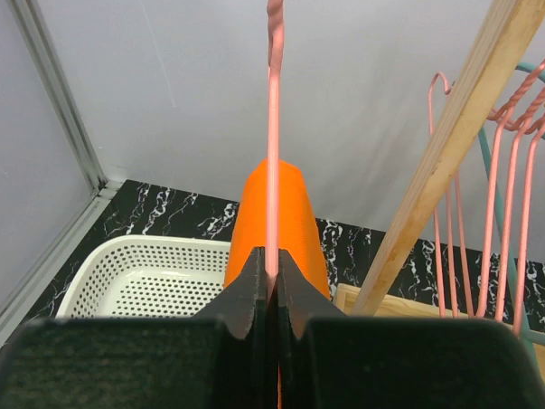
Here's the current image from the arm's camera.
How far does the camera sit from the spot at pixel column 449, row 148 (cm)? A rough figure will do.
Approx. 25 centimetres
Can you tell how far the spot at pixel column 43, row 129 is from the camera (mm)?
Approx. 685 millimetres
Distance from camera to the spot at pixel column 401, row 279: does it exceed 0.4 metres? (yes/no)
Yes
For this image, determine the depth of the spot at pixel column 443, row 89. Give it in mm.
Approx. 539 millimetres
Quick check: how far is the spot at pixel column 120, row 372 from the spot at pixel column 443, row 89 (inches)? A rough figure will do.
Approx. 24 inches
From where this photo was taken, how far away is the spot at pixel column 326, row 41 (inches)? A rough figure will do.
Approx. 21 inches
